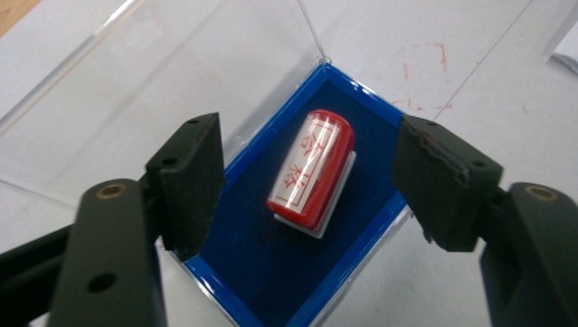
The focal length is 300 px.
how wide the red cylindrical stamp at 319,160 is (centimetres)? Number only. 2.8
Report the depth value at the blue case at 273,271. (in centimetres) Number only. 14.4
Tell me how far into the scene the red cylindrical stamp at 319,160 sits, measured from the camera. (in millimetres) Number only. 125
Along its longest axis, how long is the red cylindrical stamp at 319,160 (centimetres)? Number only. 5.1
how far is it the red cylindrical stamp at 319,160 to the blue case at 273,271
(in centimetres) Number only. 6.1
